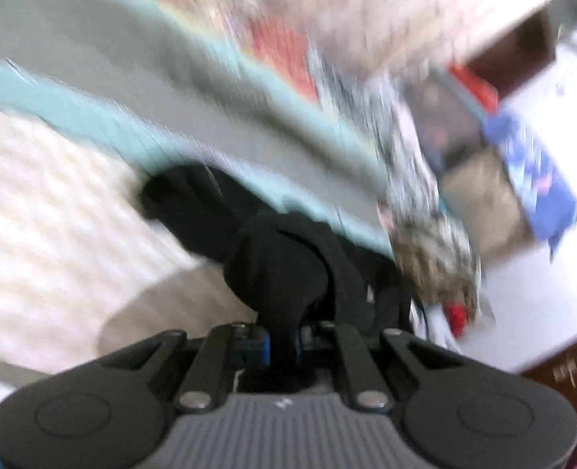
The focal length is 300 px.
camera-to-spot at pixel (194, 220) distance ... 35 centimetres.
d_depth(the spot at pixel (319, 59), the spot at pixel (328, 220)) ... 41 centimetres.
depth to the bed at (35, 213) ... 22 centimetres.
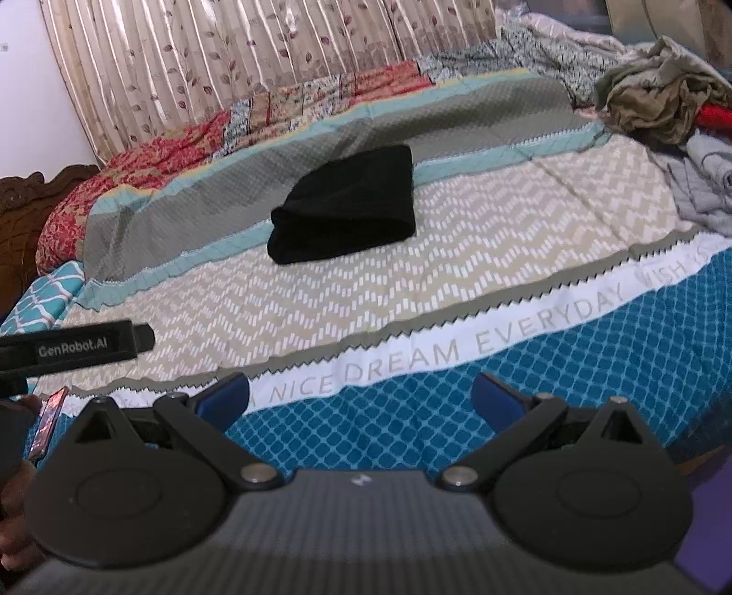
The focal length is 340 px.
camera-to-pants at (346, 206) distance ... 44 centimetres.
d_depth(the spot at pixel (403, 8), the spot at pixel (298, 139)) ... 30 centimetres.
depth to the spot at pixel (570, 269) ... 28 centimetres.
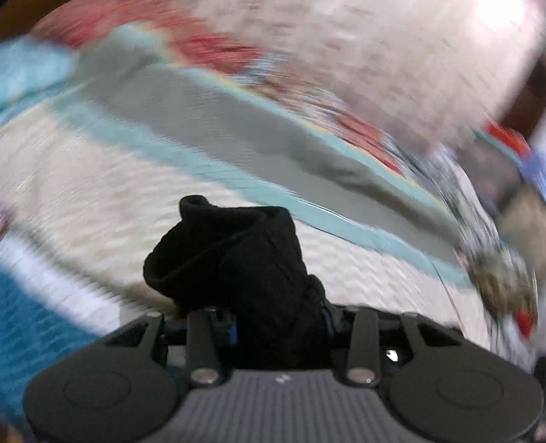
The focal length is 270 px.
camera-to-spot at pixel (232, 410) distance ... 5 centimetres.
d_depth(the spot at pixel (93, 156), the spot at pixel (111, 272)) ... 14 centimetres.
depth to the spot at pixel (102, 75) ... 50 centimetres.
